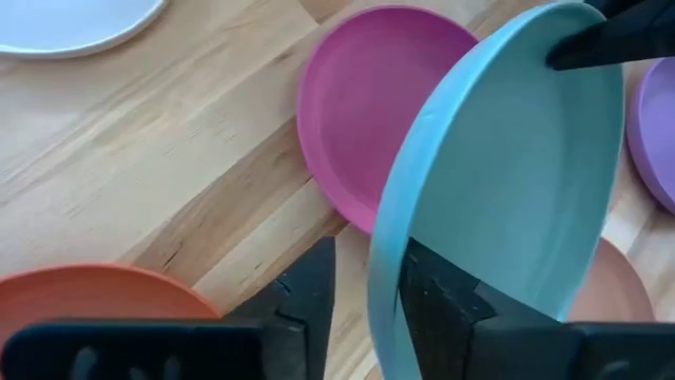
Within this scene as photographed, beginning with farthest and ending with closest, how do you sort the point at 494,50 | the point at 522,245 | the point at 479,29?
1. the point at 479,29
2. the point at 522,245
3. the point at 494,50

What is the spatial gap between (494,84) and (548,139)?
0.07 meters

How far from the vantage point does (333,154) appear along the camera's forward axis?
0.858 ft

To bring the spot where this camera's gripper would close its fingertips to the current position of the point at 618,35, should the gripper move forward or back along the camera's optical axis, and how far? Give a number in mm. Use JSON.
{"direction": "forward", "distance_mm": 22}

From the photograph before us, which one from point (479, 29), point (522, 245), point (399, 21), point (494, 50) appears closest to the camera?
point (494, 50)

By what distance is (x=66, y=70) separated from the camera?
0.729 ft

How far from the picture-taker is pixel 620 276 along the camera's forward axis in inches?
12.62

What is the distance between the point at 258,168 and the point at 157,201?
0.230 ft

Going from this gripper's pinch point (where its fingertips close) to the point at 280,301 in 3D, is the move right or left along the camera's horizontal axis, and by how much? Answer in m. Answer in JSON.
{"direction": "left", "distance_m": 0.021}

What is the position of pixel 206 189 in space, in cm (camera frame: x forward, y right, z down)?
(23.6, -9.2, -0.3)

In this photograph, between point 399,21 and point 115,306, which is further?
point 399,21

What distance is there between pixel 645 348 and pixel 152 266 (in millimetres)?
241

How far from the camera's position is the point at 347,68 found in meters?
0.27

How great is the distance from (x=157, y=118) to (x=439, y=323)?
231mm

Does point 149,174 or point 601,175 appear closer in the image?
point 601,175

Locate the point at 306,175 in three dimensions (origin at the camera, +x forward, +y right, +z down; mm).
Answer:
(258, -25, -13)

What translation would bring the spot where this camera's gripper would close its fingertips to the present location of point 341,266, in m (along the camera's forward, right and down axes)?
(0.145, -0.009, 0.036)

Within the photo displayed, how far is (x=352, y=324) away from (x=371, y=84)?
0.19 metres

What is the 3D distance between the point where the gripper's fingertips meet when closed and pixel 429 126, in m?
0.04

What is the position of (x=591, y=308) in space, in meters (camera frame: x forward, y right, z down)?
(0.315, 0.234, 0.108)

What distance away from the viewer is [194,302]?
0.656 feet

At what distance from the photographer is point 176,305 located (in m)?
0.21

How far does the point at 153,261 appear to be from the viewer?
22.0cm

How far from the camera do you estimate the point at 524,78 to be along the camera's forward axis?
153mm

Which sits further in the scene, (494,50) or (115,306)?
(115,306)

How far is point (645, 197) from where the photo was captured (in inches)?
14.26

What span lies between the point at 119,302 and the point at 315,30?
24.1 centimetres
